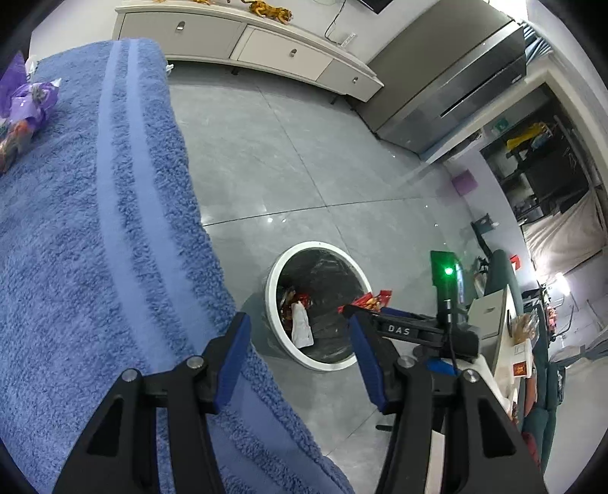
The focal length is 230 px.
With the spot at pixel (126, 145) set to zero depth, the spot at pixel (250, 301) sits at 0.497 m.
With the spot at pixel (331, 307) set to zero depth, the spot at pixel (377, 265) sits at 0.442 m.
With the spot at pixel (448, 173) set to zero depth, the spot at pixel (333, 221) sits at -2.084 m.
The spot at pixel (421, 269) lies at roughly 1.241 m from the camera.
